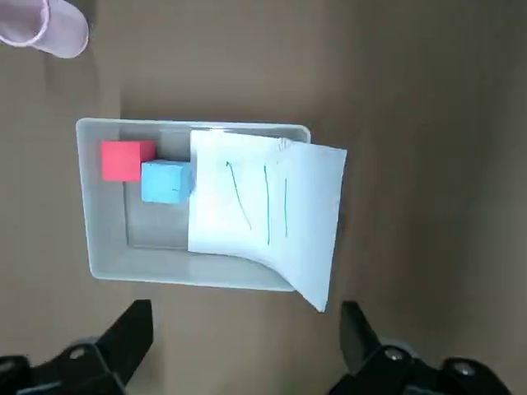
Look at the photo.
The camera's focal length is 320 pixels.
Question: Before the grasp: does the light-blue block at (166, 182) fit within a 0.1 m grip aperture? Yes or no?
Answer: yes

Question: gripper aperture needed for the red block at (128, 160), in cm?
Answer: 6.6 cm

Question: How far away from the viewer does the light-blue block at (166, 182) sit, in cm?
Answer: 48.9 cm

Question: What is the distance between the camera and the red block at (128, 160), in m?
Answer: 0.481 m

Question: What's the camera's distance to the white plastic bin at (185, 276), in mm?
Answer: 497 mm

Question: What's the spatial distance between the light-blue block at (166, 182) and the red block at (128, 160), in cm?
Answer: 6.5 cm

